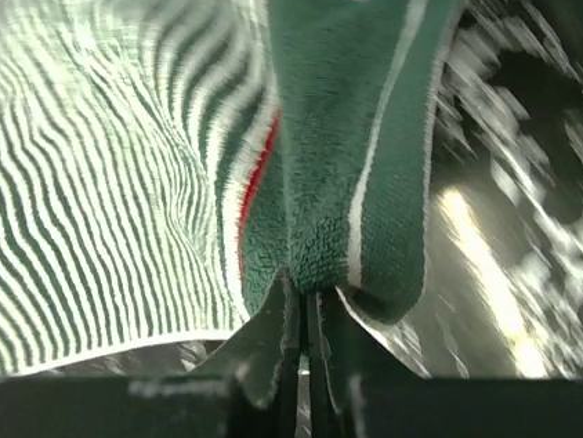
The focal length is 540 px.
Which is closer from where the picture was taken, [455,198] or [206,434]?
[206,434]

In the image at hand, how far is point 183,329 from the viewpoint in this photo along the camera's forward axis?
45.6 cm

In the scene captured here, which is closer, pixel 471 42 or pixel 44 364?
pixel 471 42

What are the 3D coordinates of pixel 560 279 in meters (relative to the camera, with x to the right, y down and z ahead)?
(0.141, 0.032, 0.279)

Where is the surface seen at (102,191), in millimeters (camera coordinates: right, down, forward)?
(-153, -23, 444)

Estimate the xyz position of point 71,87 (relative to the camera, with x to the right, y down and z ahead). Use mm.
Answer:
(-176, -105, 435)

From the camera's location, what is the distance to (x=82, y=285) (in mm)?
471

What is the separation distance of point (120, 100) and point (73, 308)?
18.9 cm

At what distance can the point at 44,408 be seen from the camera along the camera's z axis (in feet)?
0.111

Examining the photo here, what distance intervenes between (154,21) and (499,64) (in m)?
0.237

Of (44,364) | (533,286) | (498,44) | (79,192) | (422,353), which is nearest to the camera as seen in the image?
(498,44)

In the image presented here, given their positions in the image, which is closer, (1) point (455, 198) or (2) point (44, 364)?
(1) point (455, 198)

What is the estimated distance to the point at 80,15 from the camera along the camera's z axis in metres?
0.411

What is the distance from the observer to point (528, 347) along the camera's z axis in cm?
30.1

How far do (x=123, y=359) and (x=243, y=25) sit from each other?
331 mm

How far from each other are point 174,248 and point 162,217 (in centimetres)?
2.6

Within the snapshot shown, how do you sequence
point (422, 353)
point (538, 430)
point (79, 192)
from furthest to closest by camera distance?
point (79, 192), point (422, 353), point (538, 430)

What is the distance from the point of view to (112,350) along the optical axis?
0.480m

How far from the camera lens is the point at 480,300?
309 mm

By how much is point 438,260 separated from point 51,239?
12.94 inches

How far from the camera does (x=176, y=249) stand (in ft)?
1.423

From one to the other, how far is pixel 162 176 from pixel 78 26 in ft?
0.432

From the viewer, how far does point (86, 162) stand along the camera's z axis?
1.450 feet
